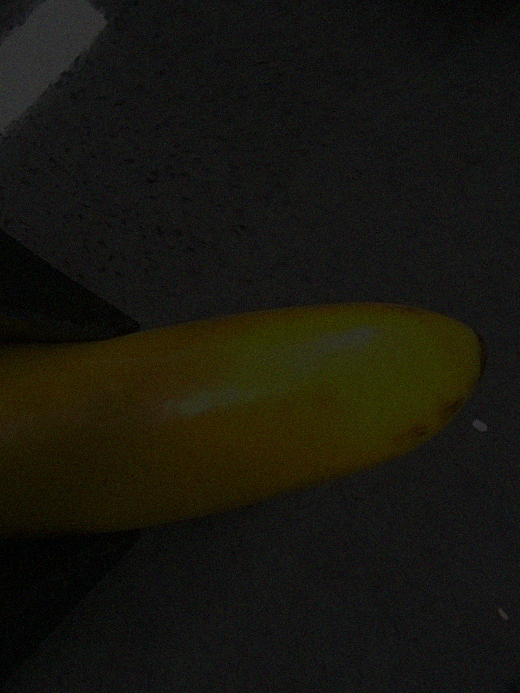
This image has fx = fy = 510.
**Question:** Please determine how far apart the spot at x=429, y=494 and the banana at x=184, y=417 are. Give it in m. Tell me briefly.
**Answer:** Straight line: 0.146 m.

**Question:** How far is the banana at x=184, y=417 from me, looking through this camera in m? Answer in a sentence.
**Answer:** The depth is 0.076 m.

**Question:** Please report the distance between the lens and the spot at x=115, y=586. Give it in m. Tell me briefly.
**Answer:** Around 0.148 m.

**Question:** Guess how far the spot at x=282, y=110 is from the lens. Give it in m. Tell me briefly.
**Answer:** Around 0.160 m.

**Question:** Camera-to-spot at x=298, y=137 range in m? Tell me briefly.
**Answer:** 0.163 m or so.

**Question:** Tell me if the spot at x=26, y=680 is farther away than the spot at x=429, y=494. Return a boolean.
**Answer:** false

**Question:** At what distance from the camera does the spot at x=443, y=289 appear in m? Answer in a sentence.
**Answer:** It's roughly 0.188 m from the lens.

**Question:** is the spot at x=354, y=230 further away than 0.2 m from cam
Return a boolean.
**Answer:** false

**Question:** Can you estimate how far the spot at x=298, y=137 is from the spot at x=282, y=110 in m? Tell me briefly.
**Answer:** Somewhere around 0.009 m.

